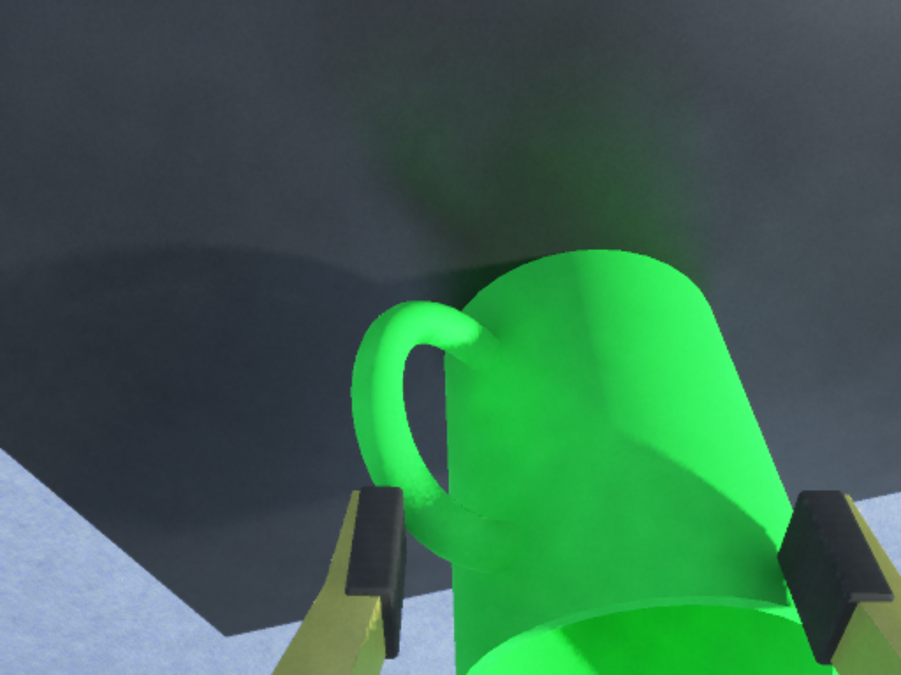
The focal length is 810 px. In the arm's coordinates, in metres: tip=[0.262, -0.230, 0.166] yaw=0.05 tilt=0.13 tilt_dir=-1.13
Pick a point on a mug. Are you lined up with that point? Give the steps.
Mug: at (590, 477)
Going straight down, the gripper lands at: (541, 240)
Gap right in the picture ≈ 0.002 m
Gap up in the picture ≈ -0.005 m
Picture right, in the arm's axes = (cos(yaw), sin(yaw)) = (cos(0.05), sin(0.05)) = (0.999, 0.050)
Picture up, in the arm's axes = (-sin(yaw), cos(yaw)) = (-0.050, 0.999)
Move = gap right × picture right + gap up × picture up = 0.002 × (0.999, 0.050) + (-0.005) × (-0.050, 0.999) = (0.002, -0.005) m
Goal = tip + move = (0.262, -0.230) + (0.002, -0.005) = (0.264, -0.235) m
Length of the move = √(0.002² + (-0.005)²) = 0.005 m
Lined up (within 0.02 m)? 0.005 < 0.02, so yes
